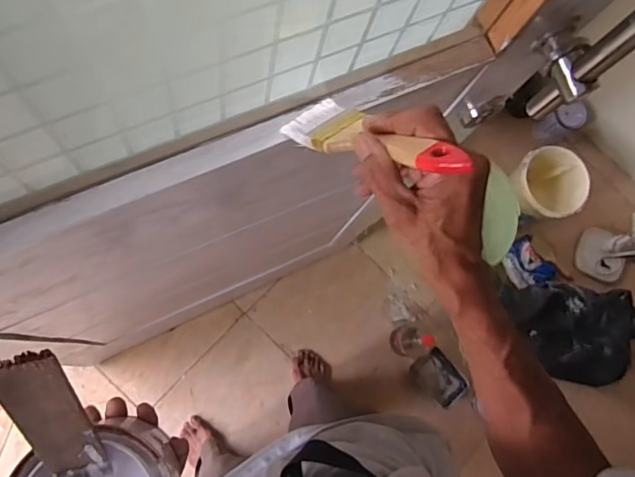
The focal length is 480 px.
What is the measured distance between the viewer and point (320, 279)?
4.659 ft

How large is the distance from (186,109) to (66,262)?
0.227m

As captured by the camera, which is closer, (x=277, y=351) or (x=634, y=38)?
(x=634, y=38)

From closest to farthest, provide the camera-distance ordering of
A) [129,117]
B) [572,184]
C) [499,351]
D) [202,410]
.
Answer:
[129,117], [499,351], [202,410], [572,184]

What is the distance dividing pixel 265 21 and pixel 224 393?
1.203 meters

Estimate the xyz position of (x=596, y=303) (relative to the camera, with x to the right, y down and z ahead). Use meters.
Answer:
(0.783, 0.192, 1.385)

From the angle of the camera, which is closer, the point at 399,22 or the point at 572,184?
the point at 399,22

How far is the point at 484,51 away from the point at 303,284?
1.016 meters

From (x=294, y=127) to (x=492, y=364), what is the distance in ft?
0.785

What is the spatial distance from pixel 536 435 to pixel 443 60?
0.325m

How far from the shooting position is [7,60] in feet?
0.728

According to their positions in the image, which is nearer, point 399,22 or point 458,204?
point 458,204

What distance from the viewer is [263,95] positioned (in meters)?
0.376

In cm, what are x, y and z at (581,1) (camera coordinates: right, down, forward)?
(22.2, -19.7, 44.6)

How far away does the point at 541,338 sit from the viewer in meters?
1.487

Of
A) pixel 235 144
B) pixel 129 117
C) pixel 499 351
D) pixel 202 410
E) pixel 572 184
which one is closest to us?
pixel 129 117

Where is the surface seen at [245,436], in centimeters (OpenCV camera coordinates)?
(-20.7, 56.7, 129.9)

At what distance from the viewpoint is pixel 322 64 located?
420mm

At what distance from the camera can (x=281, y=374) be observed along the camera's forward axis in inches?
53.06

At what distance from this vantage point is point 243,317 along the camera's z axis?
1380mm

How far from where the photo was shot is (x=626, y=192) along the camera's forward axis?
1.684 metres

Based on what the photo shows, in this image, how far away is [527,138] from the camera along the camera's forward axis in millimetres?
1602

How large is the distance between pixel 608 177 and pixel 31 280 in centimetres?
176.0
